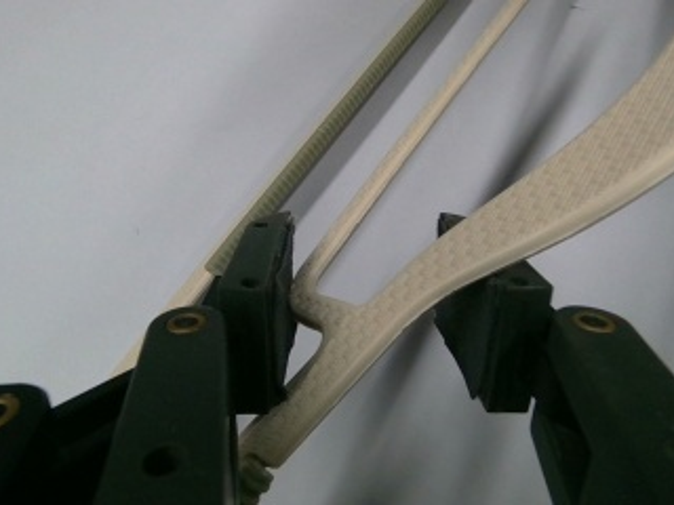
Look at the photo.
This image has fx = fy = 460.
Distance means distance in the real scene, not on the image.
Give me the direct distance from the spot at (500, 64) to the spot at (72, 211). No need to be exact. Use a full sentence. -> A straight line from the spot at (500, 64) to the spot at (72, 211) would be 7 inches long.
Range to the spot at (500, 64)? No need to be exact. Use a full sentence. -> The spot at (500, 64) has a depth from the camera of 7 inches.
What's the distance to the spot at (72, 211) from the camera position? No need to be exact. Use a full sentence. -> The distance between the lens and the spot at (72, 211) is 7 inches.
